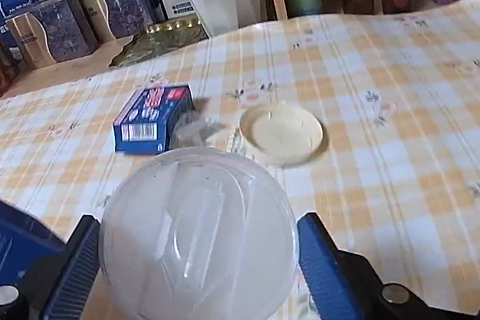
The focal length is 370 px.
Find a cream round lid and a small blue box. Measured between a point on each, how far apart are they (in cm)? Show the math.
Cream round lid: at (282, 132), depth ≈ 41.5 cm
Small blue box: at (152, 117), depth ≈ 45.3 cm
Gap across the image ≈ 15.2 cm
Depth gap = 45.3 − 41.5 = 3.8 cm
Straight-line distance = √(gap across the image² + depth gap²) = √(15.2² + 3.8²) = 15.7 cm
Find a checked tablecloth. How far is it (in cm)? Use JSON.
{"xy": [442, 129], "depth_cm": 35.3}
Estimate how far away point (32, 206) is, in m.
0.44
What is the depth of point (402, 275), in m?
0.25
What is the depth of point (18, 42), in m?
0.92
